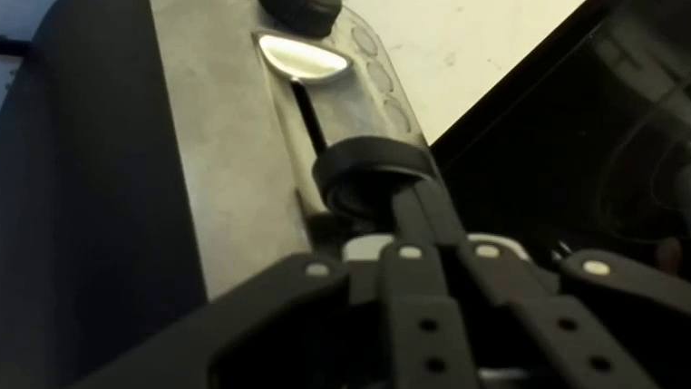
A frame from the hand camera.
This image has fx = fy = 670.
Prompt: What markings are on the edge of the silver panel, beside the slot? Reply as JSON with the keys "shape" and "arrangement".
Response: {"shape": "round", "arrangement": "in a row"}

Prompt: Check: the black knob seen at x=300, y=0 nearer than 0.09 m to camera? Answer in JSON.
Response: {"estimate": false}

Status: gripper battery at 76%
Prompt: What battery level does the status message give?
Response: 76%

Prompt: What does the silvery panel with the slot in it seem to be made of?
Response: It seems to be made of brushed metal.

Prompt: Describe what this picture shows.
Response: A dark gripper is up against the black lever on the silver end panel of what looks like a toaster, with a glossy black surface to the right.

Prompt: Depth estimate for the surface at x=424, y=291, please. Measure in meters. Answer in JSON.
Response: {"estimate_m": 0.114}

